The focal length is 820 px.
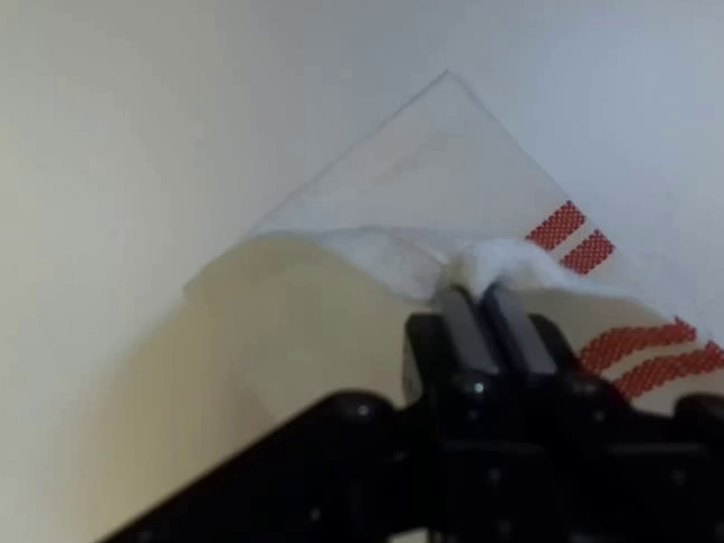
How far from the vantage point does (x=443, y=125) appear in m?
0.311

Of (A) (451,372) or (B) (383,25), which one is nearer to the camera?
(A) (451,372)

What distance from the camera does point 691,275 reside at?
305 mm

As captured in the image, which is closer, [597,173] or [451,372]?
[451,372]

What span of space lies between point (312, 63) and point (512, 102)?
0.255 feet

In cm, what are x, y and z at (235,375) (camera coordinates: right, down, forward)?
(-4.7, 3.8, 29.9)

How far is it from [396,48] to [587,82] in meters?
0.073

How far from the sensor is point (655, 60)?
1.031 feet

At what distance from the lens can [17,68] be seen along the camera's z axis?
12.34 inches

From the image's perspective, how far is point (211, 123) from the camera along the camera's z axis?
311 mm

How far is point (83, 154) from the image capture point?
30.9cm

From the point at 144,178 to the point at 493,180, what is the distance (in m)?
0.132

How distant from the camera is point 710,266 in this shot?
0.305 meters

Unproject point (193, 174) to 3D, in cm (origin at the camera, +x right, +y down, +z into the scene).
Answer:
(-6.4, -3.7, 30.9)

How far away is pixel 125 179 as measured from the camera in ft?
1.011

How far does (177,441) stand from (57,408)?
1.81 inches

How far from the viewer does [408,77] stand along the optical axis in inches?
12.35

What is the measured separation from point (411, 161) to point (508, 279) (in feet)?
0.464

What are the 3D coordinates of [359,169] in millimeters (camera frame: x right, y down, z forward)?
(-1, -39, 307)

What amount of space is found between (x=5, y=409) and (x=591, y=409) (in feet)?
0.790
